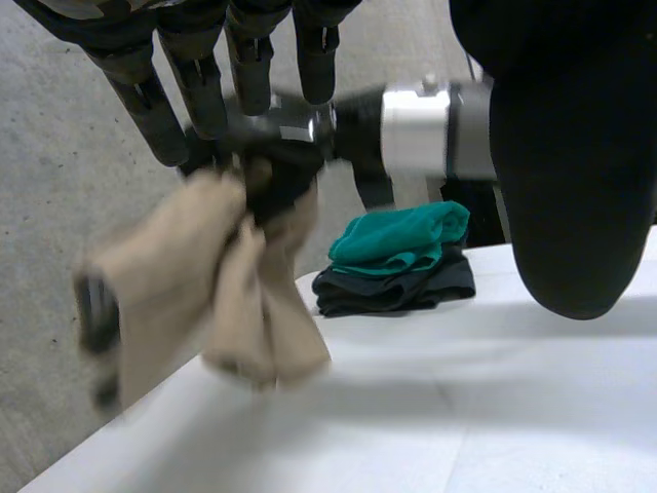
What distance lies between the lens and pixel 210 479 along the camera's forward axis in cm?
40.9

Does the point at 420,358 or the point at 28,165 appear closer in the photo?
the point at 420,358

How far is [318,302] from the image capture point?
704 mm

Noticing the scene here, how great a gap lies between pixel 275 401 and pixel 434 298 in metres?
0.27

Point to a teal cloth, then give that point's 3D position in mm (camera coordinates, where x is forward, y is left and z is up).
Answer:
(395, 231), at (617, -101, 28)

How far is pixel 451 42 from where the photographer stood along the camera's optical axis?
2290mm

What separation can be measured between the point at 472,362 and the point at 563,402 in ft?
0.35

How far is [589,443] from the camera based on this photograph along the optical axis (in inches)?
11.98

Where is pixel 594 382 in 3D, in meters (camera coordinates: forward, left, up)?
(0.358, -0.238, -0.119)

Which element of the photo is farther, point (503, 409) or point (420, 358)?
point (420, 358)

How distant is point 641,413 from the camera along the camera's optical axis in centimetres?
31.3

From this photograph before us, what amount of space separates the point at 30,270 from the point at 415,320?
557mm

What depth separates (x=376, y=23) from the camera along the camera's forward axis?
155.6 centimetres

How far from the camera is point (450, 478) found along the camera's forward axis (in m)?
0.32

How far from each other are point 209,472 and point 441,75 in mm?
2142

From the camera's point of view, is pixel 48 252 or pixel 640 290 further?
pixel 48 252

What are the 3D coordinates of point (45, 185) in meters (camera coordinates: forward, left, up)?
(0.601, 0.427, 0.097)

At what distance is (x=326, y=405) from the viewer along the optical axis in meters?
0.46
